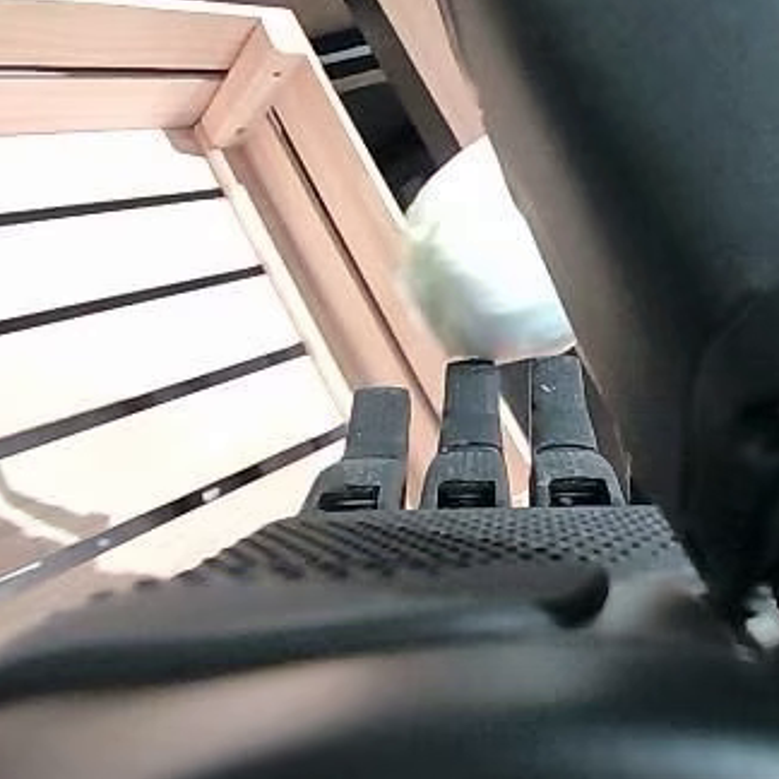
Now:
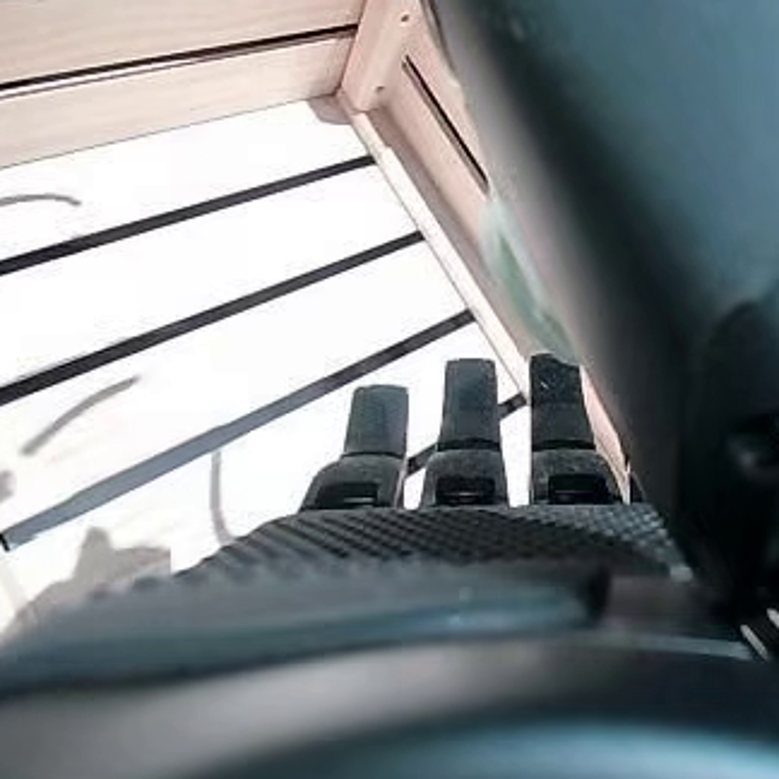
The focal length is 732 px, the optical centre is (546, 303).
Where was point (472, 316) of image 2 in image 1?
[305, 349]
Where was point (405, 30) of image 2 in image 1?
[274, 83]
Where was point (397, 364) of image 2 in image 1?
[223, 385]
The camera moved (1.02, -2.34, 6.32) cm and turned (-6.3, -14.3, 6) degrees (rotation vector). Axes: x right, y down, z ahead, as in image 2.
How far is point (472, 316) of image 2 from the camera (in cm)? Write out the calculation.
Same point in image 1: (305, 349)
Lens distortion: small
With the camera's turn undone = (305, 349) rotated by (6.3, 14.3, -6) degrees = (498, 282)
Shift in y = 282 - 316 = -34 px
Pixels from centre = 282 - 303 = -21 px
Depth = (focal length × move down - pixels from centre × move ahead) / shift = (732 × (-2.34) - (-21) × 6.32) / (-34) = (-1712.88 - (-132.72)) / (-34) = -1580.16 / (-34) = 46.5 cm
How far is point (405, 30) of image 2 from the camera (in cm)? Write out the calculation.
Same point in image 1: (274, 83)
Lens distortion: small
With the camera's turn undone = (274, 83) rotated by (6.3, 14.3, -6) degrees = (437, 29)
Shift in x = 437 - 405 = 32 px
Pixels from centre = 437 - 546 = -109 px
Depth = (focal length × move right - pixels from centre × move ahead) / shift = (732 × 1.02 - (-109) × 6.32) / 32 = (746.64 - (-688.88)) / 32 = 1435.52 / 32 = 44.9 cm
